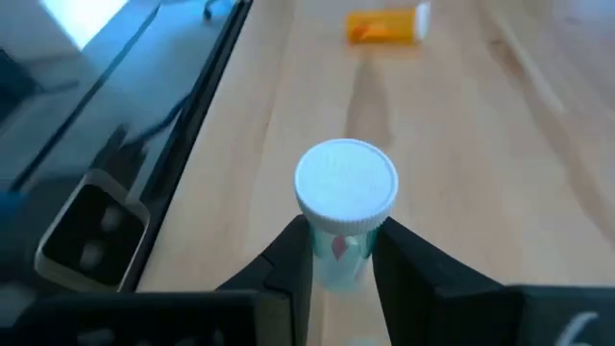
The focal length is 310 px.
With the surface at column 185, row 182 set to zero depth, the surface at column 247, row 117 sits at 3.1 cm.
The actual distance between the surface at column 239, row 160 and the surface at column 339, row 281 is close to 11.1 cm.
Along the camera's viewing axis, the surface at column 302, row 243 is 8.1 cm out.
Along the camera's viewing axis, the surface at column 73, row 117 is 158.9 cm out.
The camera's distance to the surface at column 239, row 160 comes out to 19.7 cm.
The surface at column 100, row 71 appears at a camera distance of 188.8 cm.
